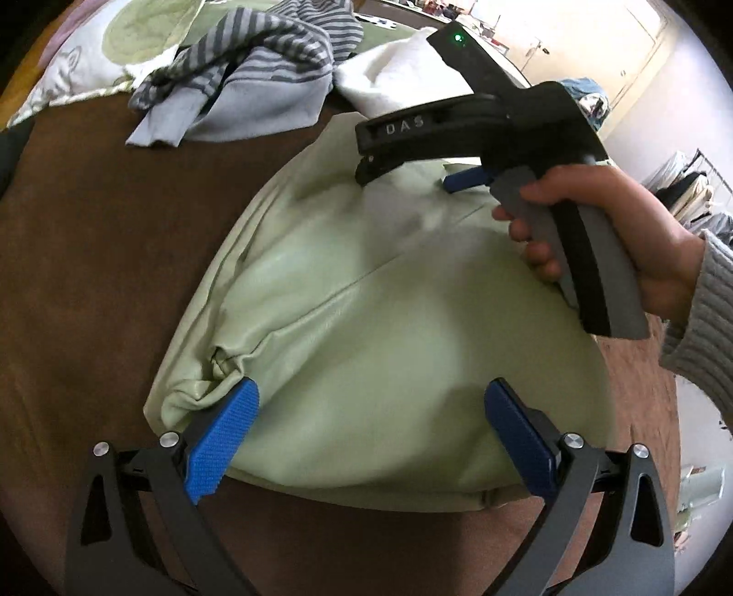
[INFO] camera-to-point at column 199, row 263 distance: 17.1 cm
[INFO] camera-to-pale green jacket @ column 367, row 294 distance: 16.1 cm
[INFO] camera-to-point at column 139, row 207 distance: 17.2 cm
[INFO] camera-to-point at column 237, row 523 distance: 10.0 cm
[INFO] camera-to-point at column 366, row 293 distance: 16.1 cm
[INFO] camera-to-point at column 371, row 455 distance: 11.4 cm
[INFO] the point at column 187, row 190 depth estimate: 19.7 cm
